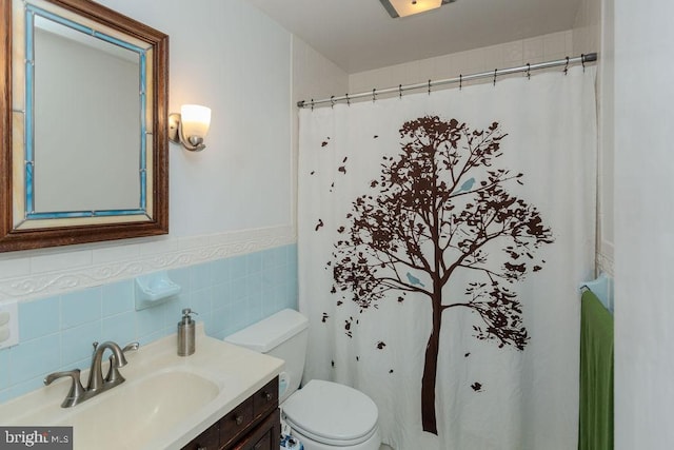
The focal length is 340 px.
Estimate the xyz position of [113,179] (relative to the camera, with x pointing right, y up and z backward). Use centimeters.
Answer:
(-80, 16, -119)

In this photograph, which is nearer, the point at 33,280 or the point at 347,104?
the point at 33,280

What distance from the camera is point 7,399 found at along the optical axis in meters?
0.97

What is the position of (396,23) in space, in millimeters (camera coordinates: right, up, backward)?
(344, 1164, -1943)

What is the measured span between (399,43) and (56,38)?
182cm

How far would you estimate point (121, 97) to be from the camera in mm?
1204

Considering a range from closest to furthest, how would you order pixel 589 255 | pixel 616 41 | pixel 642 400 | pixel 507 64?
pixel 642 400
pixel 616 41
pixel 589 255
pixel 507 64

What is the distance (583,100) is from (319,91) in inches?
60.7

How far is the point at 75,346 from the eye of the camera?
43.6 inches

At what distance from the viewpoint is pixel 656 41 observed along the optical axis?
14.7 inches

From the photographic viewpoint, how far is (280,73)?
198cm

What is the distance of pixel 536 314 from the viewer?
1572 millimetres

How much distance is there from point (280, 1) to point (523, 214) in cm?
161

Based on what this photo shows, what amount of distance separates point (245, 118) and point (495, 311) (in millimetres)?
1591

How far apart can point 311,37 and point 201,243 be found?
1458mm

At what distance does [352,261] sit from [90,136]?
53.4 inches

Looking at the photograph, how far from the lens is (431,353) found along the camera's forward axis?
1803 mm

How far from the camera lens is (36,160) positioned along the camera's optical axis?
3.28ft

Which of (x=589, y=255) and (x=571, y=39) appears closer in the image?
(x=589, y=255)

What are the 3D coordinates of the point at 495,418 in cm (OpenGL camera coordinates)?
(79, -97, -167)

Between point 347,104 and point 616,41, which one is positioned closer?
point 616,41

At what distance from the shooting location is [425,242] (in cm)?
177

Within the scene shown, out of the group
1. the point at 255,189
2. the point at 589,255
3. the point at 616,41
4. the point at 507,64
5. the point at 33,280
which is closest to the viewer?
the point at 616,41
